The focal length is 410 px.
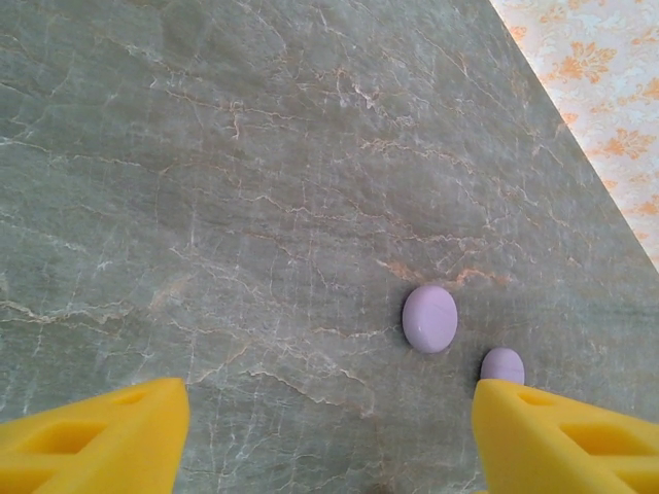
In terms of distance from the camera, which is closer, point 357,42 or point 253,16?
point 253,16

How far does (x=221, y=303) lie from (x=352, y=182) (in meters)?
0.122

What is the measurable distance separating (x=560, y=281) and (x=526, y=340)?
0.102m

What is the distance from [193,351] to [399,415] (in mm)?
161

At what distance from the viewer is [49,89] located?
0.581 feet

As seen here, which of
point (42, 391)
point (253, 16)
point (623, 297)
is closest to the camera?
point (42, 391)

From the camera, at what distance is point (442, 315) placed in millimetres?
295

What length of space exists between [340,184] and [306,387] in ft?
0.432

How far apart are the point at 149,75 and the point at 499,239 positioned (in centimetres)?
32.5

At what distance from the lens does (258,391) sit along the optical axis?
22.6 centimetres

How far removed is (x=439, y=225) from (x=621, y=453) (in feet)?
0.900

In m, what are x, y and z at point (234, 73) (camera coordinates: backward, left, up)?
(-0.231, 0.052, 0.100)

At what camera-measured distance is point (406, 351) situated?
298mm

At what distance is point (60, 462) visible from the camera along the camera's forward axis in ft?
0.191

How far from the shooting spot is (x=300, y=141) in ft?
0.836

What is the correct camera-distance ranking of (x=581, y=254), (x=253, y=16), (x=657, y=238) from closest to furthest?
(x=253, y=16)
(x=581, y=254)
(x=657, y=238)

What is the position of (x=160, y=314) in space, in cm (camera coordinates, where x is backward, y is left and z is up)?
(-19.8, 8.1, -3.3)

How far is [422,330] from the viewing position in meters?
0.284

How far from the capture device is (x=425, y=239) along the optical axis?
1.050ft

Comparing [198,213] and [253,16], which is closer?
[198,213]

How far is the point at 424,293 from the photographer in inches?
11.42

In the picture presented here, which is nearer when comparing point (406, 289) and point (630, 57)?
point (406, 289)

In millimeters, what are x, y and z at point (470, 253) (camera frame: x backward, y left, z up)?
(-354, -128, -5)
